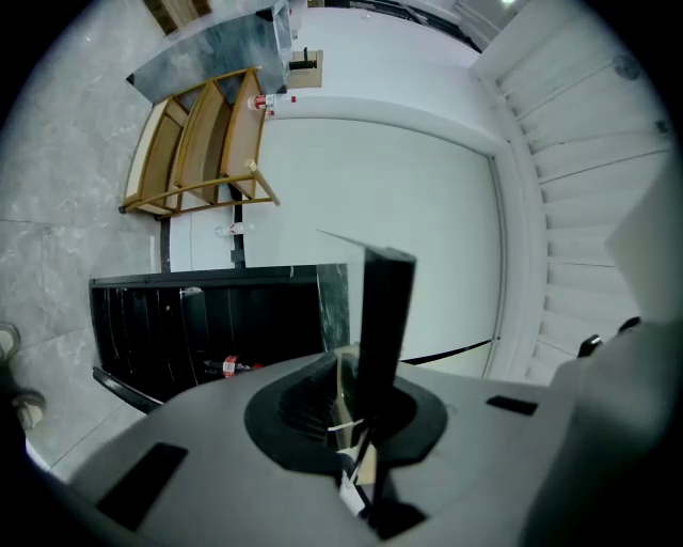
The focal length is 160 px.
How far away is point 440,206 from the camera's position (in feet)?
3.34

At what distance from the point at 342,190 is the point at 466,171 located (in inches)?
44.02

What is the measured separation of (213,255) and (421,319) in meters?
1.43

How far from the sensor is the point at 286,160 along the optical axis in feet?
2.88

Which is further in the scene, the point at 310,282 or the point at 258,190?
the point at 258,190

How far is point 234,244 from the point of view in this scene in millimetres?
940

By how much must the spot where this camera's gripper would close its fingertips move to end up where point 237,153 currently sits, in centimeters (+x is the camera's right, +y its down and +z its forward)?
(-42.7, -54.2, 38.6)

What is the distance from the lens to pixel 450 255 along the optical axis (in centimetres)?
105.7

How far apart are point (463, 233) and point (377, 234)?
28.82 inches

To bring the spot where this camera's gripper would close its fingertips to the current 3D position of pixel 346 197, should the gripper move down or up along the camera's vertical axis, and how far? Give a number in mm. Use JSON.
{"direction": "up", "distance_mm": 528}

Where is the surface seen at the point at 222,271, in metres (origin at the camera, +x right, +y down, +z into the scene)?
(-0.243, -0.004, 0.287)

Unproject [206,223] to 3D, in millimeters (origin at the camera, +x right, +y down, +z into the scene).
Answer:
(-775, -288, 750)

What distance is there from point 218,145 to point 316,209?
61.0cm

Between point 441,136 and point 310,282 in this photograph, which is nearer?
point 310,282

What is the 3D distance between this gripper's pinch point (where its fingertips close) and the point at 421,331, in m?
1.20

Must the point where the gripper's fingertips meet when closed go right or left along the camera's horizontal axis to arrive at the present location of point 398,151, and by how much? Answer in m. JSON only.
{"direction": "right", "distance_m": 0.403}

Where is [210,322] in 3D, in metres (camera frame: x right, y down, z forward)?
(-0.492, 0.184, 0.500)

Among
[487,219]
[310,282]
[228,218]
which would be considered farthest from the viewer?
[487,219]

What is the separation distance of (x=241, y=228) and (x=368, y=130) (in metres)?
1.07

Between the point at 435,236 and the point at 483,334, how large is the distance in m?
1.09

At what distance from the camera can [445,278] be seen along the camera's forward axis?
1.07 m

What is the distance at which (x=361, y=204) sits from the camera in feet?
3.14

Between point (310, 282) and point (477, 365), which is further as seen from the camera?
point (477, 365)

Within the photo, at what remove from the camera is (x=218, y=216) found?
792 mm

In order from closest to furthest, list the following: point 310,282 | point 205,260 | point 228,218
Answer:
1. point 310,282
2. point 205,260
3. point 228,218

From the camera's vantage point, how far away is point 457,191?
1023mm

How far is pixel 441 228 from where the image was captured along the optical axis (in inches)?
40.58
